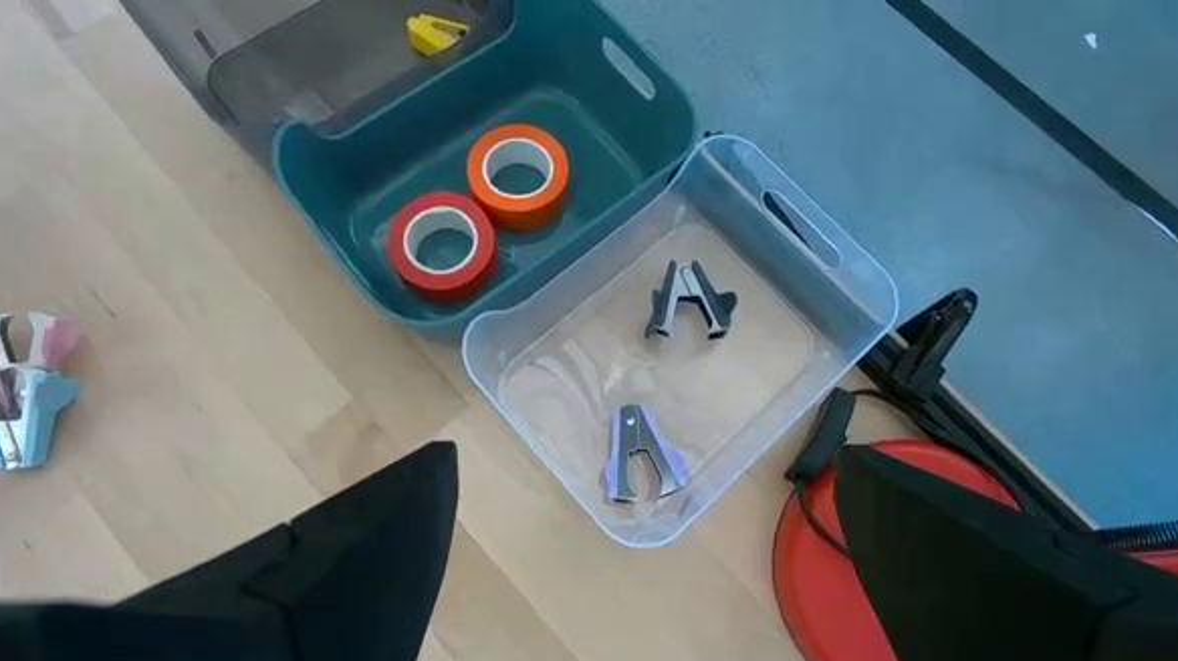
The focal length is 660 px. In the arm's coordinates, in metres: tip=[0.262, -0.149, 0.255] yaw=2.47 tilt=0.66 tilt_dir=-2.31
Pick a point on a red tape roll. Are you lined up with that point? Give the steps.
Red tape roll: at (444, 210)
Where the gripper would land if lowered vertically: (583, 536)
Error right in the picture ≈ -0.084 m
Error up in the picture ≈ 0.183 m
Picture right, in the arm's axes = (cos(yaw), sin(yaw)) = (cos(2.47), sin(2.47)) = (-0.783, 0.622)
Picture up, in the arm's axes = (-sin(yaw), cos(yaw)) = (-0.622, -0.783)
Move = error right × picture right + error up × picture up = -0.084 × (-0.783, 0.622) + 0.183 × (-0.622, -0.783) = (-0.048, -0.196) m
New position = tip + move = (0.262, -0.149) + (-0.048, -0.196) = (0.214, -0.345) m
Length of the move = √((-0.048)² + (-0.196)²) = 0.202 m
Lined up (within 0.02 m)? 0.202 ≥ 0.02, so no
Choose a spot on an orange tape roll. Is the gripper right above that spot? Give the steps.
Orange tape roll: at (511, 144)
Where the gripper would land if lowered vertically: (583, 536)
Error right in the picture ≈ -0.048 m
Error up in the picture ≈ 0.230 m
Picture right, in the arm's axes = (cos(yaw), sin(yaw)) = (cos(2.47), sin(2.47)) = (-0.783, 0.622)
Picture up, in the arm's axes = (-sin(yaw), cos(yaw)) = (-0.622, -0.783)
Move = error right × picture right + error up × picture up = -0.048 × (-0.783, 0.622) + 0.230 × (-0.622, -0.783) = (-0.105, -0.210) m
New position = tip + move = (0.262, -0.149) + (-0.105, -0.210) = (0.157, -0.359) m
Length of the move = √((-0.105)² + (-0.210)²) = 0.235 m
Lined up (within 0.02 m)? 0.235 ≥ 0.02, so no
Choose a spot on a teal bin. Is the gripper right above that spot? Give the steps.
Teal bin: at (561, 77)
Where the gripper would land if lowered vertically: (583, 536)
Error right in the picture ≈ -0.018 m
Error up in the picture ≈ 0.287 m
Picture right, in the arm's axes = (cos(yaw), sin(yaw)) = (cos(2.47), sin(2.47)) = (-0.783, 0.622)
Picture up, in the arm's axes = (-sin(yaw), cos(yaw)) = (-0.622, -0.783)
Move = error right × picture right + error up × picture up = -0.018 × (-0.783, 0.622) + 0.287 × (-0.622, -0.783) = (-0.164, -0.236) m
New position = tip + move = (0.262, -0.149) + (-0.164, -0.236) = (0.098, -0.385) m
Length of the move = √((-0.164)² + (-0.236)²) = 0.287 m
Lined up (within 0.02 m)? 0.287 ≥ 0.02, so no
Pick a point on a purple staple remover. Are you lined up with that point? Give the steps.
Purple staple remover: at (638, 440)
Where the gripper would land if lowered vertically: (583, 536)
Error right in the picture ≈ 0.030 m
Error up in the picture ≈ 0.053 m
Picture right, in the arm's axes = (cos(yaw), sin(yaw)) = (cos(2.47), sin(2.47)) = (-0.783, 0.622)
Picture up, in the arm's axes = (-sin(yaw), cos(yaw)) = (-0.622, -0.783)
Move = error right × picture right + error up × picture up = 0.030 × (-0.783, 0.622) + 0.053 × (-0.622, -0.783) = (-0.056, -0.023) m
New position = tip + move = (0.262, -0.149) + (-0.056, -0.023) = (0.206, -0.172) m
Length of the move = √((-0.056)² + (-0.023)²) = 0.061 m
Lined up (within 0.02 m)? 0.061 ≥ 0.02, so no
